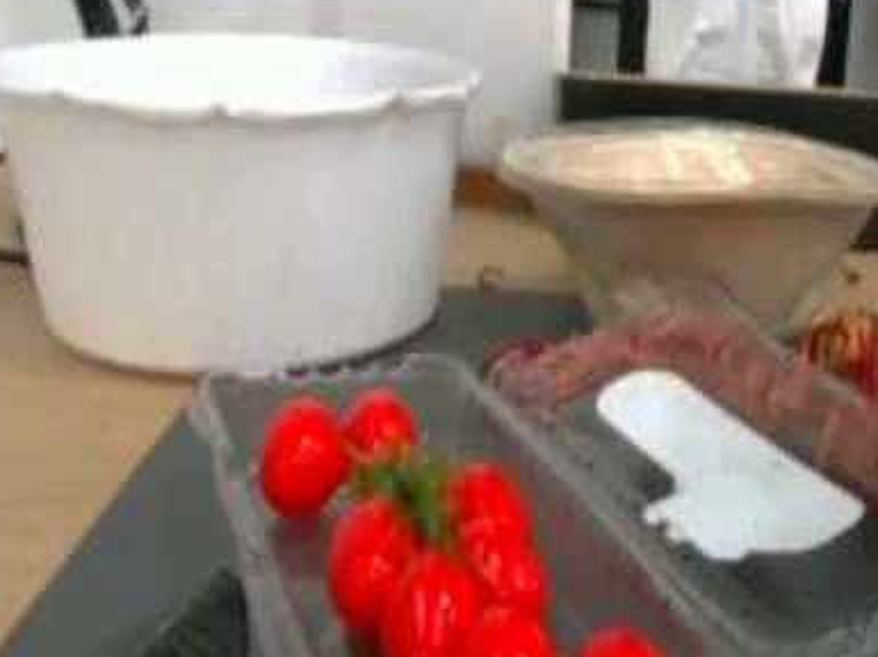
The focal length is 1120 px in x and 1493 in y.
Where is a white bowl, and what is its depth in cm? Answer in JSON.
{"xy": [231, 197], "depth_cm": 42.7}
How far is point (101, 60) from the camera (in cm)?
55.8
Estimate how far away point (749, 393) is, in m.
0.395
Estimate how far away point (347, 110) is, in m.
0.432
